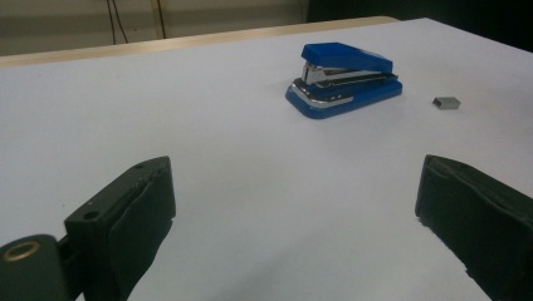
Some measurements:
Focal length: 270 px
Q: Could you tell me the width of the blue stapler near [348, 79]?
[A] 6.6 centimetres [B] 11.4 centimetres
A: A
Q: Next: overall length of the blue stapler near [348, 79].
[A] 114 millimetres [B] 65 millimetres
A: A
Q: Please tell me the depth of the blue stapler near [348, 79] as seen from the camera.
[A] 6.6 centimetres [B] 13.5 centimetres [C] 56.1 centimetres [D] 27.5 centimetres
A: D
